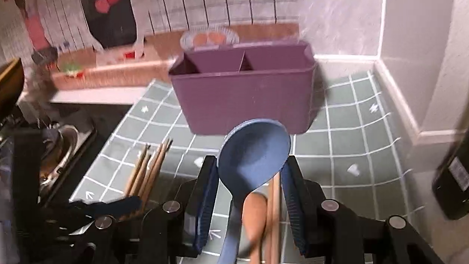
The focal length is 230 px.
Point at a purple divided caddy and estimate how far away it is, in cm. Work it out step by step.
Location: (225, 87)
Endpoints: (174, 88), (312, 87)
Apparent span = √((312 - 174)² + (88 - 87)²) = 138 px
True span ≈ 18.0 cm
Depth = focal length · true span / apparent span = 230 · 18.0 / 138 = 30.0 cm
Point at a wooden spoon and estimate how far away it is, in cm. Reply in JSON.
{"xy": [256, 205], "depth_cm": 23.2}
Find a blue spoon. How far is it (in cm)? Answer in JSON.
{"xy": [254, 151], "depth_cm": 12.5}
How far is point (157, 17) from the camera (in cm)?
40.5
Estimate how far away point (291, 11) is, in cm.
35.8
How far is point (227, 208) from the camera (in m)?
0.240
